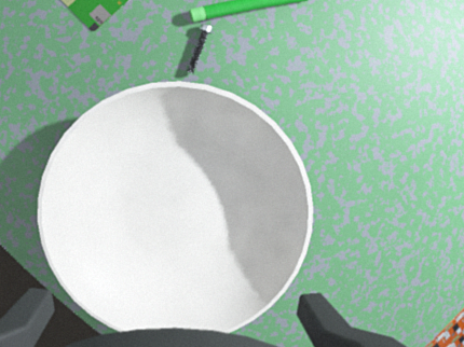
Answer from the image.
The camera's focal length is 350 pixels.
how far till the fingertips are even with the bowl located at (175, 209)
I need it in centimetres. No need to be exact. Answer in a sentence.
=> The forward offset of the bowl located at (175, 209) from the gripper's fingertips along the tool axis is 15cm.
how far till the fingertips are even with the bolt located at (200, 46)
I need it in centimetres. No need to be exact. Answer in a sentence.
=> The forward offset of the bolt located at (200, 46) from the gripper's fingertips along the tool axis is 15cm.
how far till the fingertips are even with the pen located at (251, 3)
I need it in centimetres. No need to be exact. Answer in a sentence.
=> The forward offset of the pen located at (251, 3) from the gripper's fingertips along the tool axis is 14cm.
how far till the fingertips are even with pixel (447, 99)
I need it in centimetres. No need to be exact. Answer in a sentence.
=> The forward offset of pixel (447, 99) from the gripper's fingertips along the tool axis is 16cm.
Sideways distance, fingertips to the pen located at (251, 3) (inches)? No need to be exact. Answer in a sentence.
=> For the fingers to line up with the pen located at (251, 3), the hand should shift 2in to the right.
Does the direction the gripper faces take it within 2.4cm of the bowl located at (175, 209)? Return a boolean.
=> True
